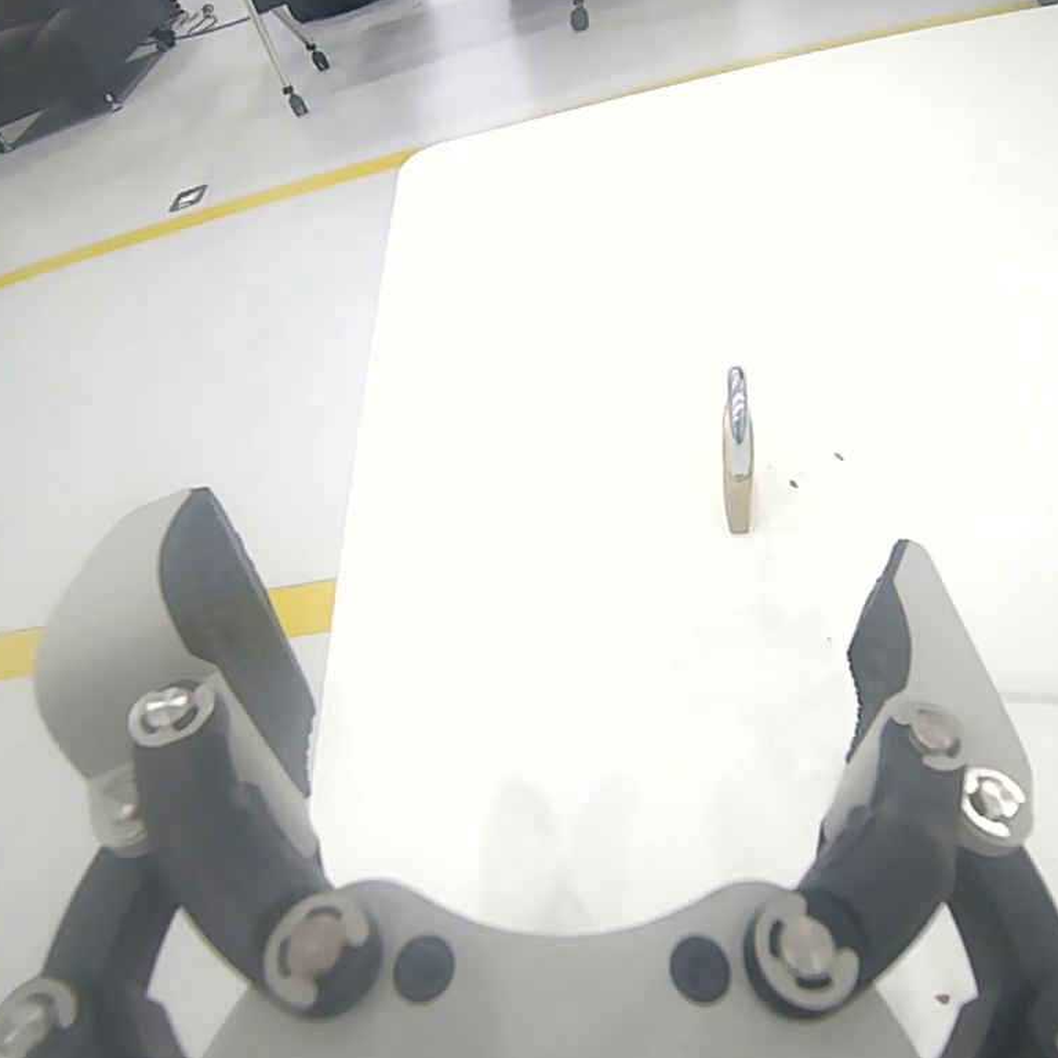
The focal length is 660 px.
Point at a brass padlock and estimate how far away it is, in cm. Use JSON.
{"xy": [740, 462], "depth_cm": 23.9}
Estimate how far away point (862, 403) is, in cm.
29.0
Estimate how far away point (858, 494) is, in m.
0.268
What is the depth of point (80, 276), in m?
2.066
